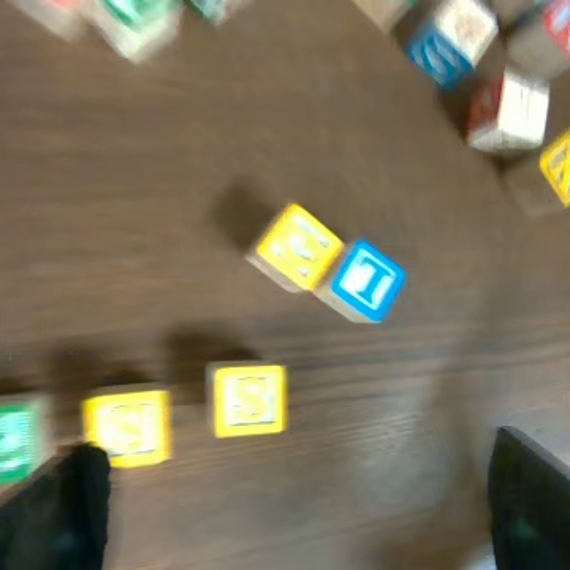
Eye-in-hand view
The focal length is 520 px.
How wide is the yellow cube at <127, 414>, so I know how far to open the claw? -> 3.6 centimeters
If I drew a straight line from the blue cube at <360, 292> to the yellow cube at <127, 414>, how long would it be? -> 11.9 centimeters
